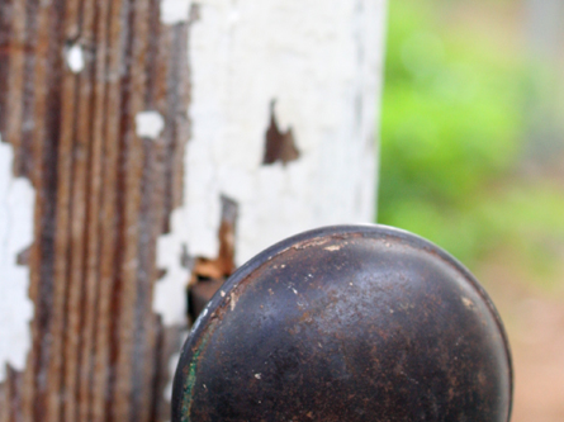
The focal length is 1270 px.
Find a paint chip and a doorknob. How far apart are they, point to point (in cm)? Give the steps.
Paint chip: at (279, 142), depth ≈ 23.2 cm
Doorknob: at (341, 401), depth ≈ 19.8 cm
Difference in the image plane ≈ 4.7 cm
Depth difference = 23.2 - 19.8 = 3.4 cm
Total distance = √(difference in the image plane² + depth difference²) = √(4.7² + 3.4²) = 5.8 cm
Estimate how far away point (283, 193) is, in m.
0.233
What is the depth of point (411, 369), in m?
0.200
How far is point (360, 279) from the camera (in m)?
0.200
